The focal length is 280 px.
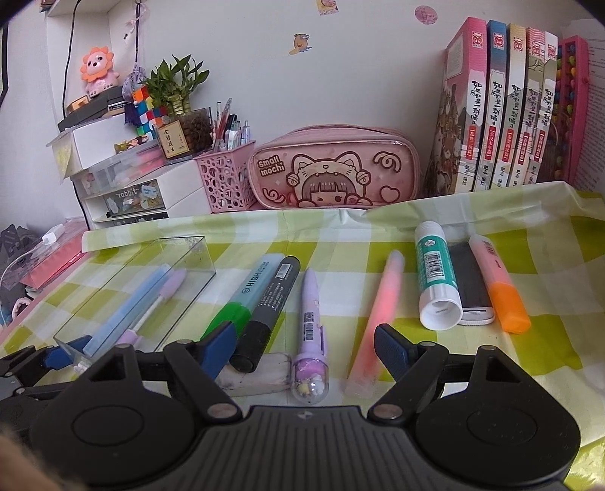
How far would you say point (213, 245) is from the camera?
0.348m

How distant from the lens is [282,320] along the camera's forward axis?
0.696ft

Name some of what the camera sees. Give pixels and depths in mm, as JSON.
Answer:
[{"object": "black marker", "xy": [266, 301], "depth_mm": 200}, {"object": "purple pen", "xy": [311, 320], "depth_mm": 186}]

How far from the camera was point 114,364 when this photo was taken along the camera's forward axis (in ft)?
0.227

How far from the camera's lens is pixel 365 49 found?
1.014ft

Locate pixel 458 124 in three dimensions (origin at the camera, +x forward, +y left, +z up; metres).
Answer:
(0.216, -0.147, 0.131)

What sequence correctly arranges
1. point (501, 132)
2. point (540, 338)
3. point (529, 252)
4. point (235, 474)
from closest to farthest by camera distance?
point (235, 474)
point (540, 338)
point (501, 132)
point (529, 252)

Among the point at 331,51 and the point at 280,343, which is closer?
the point at 280,343

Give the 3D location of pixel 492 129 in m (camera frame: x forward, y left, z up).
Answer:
(0.188, -0.168, 0.118)

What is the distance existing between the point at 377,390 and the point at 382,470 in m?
0.118

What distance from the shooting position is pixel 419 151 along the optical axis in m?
0.372

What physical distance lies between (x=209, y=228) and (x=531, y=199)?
0.373m

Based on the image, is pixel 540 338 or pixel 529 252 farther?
pixel 529 252

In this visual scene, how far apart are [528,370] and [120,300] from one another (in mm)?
378

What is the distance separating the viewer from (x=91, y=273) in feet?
1.146

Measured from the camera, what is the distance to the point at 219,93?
397 mm

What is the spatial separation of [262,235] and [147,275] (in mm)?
154

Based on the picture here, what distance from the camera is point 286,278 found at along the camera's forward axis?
0.228 m
